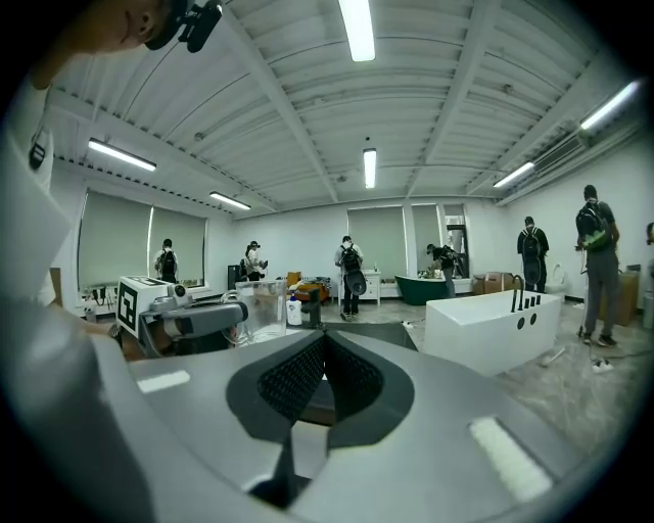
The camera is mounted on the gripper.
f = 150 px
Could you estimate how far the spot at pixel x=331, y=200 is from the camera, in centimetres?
421.5 centimetres.

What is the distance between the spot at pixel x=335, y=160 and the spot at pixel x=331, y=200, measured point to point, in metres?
1.611 metres.

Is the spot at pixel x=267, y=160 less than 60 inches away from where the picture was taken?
Nope.

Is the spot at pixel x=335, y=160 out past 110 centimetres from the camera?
Yep.

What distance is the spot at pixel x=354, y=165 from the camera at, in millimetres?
2785 millimetres.

